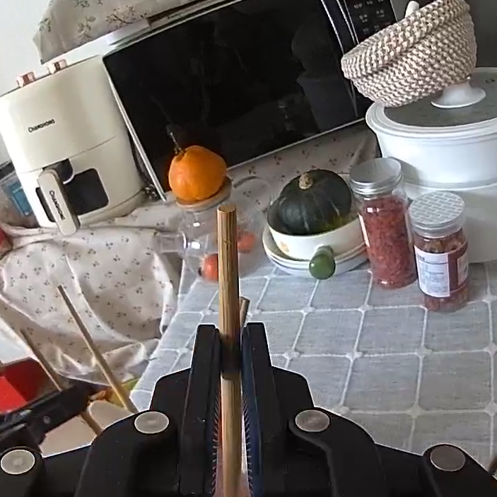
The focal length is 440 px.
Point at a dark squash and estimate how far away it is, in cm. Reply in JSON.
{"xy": [314, 202], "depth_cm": 53.8}
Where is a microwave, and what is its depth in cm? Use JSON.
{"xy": [239, 71], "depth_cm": 61.2}
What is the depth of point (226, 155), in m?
0.67
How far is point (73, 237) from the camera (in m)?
0.75
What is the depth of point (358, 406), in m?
0.37
